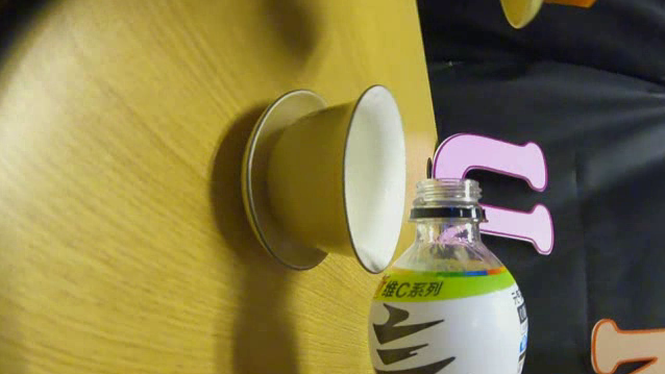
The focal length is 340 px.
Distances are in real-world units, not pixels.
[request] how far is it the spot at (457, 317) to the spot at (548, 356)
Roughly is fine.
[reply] 22 inches
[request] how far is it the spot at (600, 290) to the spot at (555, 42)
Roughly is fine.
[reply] 29 inches
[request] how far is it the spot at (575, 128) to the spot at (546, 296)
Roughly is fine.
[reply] 19 inches
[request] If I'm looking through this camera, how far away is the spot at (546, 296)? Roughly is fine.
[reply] 19 inches
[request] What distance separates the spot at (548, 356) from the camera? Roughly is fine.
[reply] 17 inches
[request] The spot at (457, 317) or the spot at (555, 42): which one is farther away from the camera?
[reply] the spot at (555, 42)
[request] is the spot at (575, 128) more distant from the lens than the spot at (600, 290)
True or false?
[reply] true
